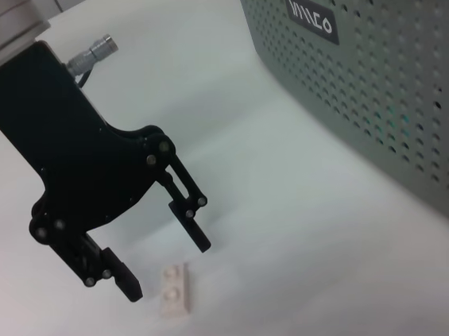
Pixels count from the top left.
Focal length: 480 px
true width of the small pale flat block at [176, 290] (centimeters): 1.9
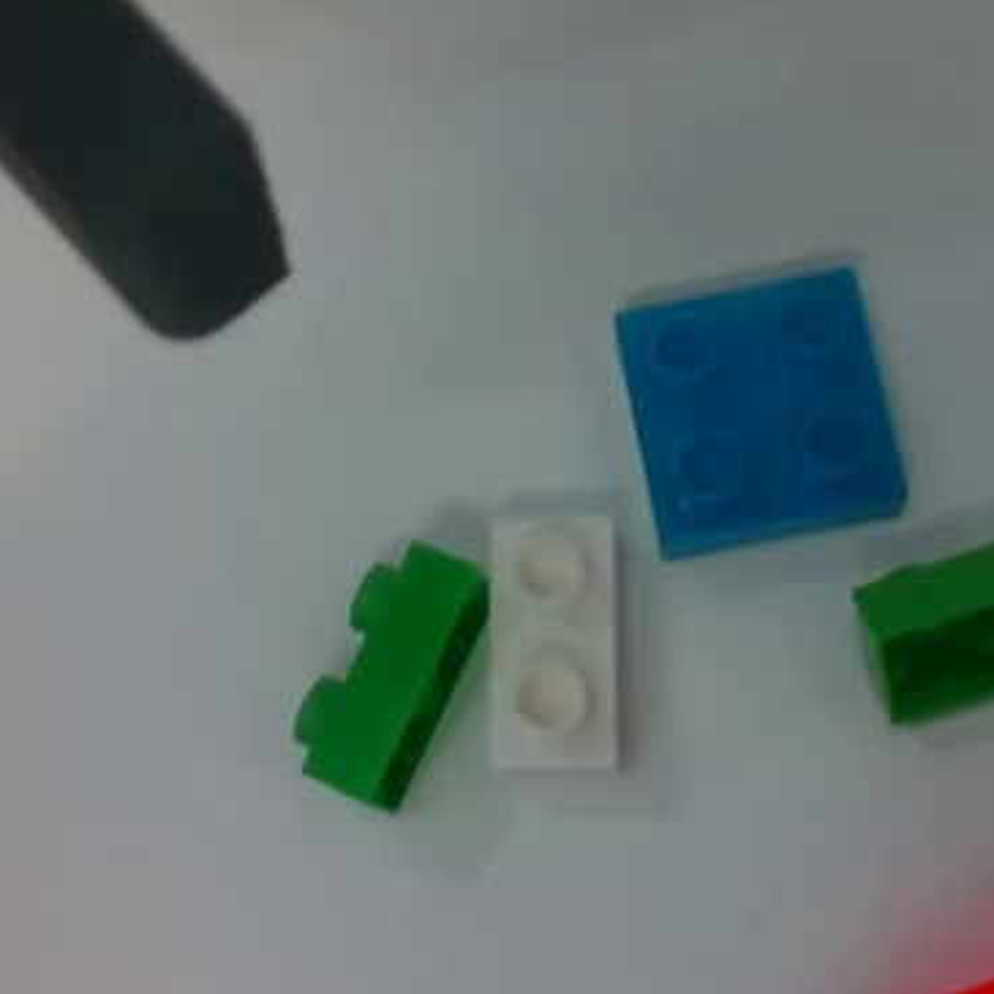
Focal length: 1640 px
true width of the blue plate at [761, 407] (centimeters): 3.1
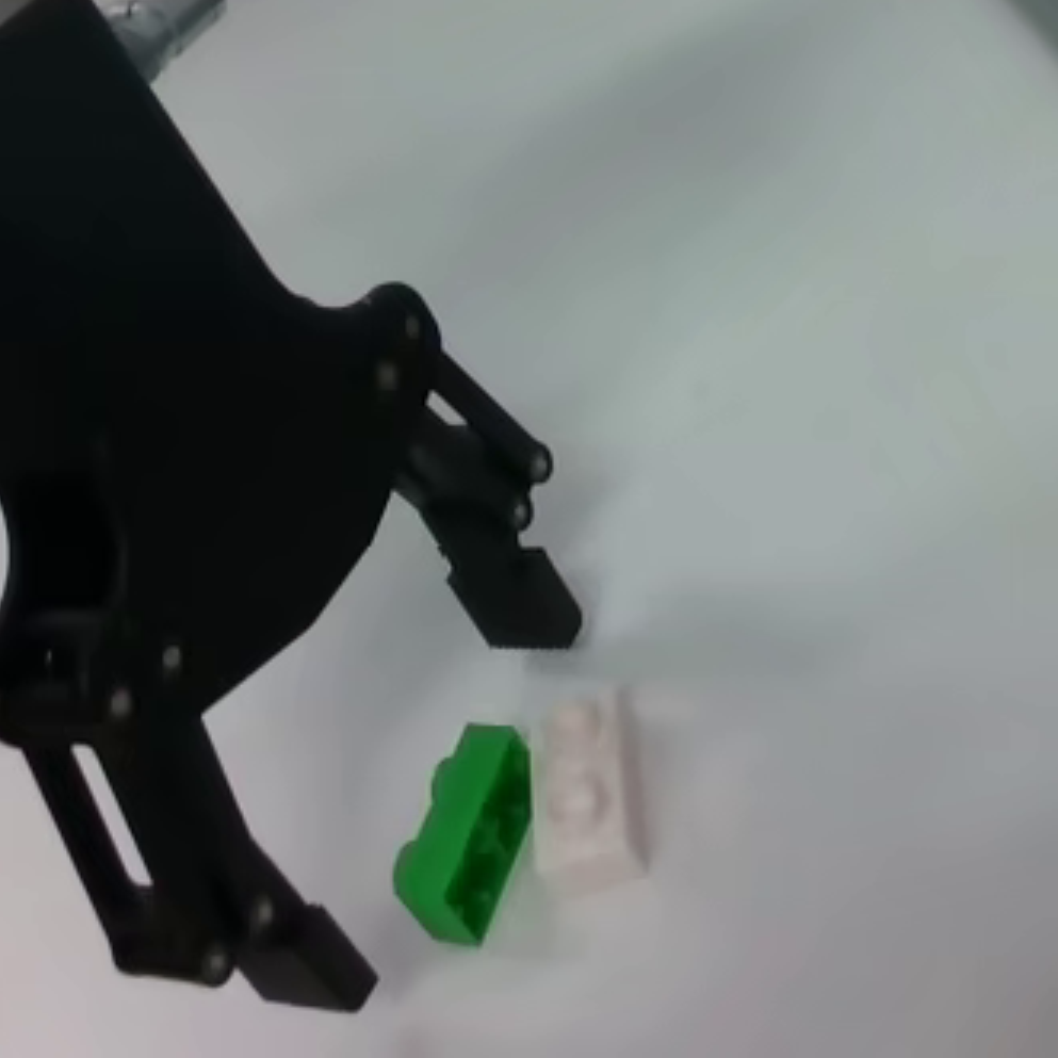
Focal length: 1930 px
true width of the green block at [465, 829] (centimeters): 1.7
